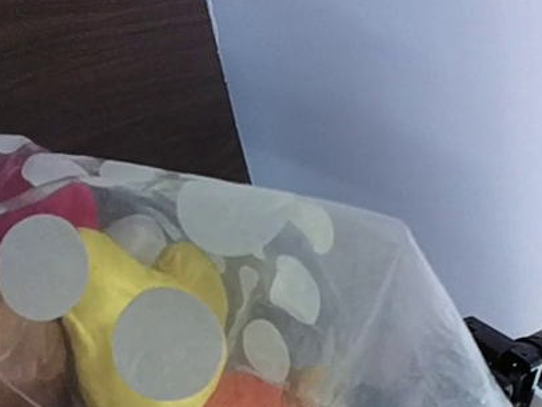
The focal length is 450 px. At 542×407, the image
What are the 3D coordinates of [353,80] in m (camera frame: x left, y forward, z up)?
(-0.095, 0.517, 0.147)

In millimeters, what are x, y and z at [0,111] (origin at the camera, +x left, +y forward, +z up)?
(156, 225, 54)

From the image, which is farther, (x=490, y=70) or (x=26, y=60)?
(x=490, y=70)

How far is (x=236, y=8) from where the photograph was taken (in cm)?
52.0

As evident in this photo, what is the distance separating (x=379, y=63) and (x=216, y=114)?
0.197 m

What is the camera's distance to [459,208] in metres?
0.539

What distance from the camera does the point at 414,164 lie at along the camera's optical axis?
0.534 metres

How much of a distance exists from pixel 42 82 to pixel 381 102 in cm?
38.3

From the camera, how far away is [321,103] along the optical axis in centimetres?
53.9

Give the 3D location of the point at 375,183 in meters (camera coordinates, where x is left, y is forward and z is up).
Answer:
(-0.133, 0.559, 0.026)

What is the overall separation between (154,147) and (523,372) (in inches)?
12.54

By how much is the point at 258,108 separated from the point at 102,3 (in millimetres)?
281

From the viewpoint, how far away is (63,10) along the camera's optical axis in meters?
0.273

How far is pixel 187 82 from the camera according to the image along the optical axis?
423 millimetres

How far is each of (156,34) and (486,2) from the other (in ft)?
1.167

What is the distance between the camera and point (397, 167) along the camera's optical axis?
1.780 ft

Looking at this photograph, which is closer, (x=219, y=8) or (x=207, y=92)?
(x=207, y=92)

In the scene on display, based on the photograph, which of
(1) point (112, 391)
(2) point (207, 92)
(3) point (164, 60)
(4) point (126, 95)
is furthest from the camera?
(2) point (207, 92)

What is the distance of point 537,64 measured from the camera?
0.442 meters

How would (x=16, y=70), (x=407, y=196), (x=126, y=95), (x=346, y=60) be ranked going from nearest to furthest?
(x=16, y=70) → (x=126, y=95) → (x=346, y=60) → (x=407, y=196)

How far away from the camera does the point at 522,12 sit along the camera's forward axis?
426 mm

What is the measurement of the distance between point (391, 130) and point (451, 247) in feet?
0.589
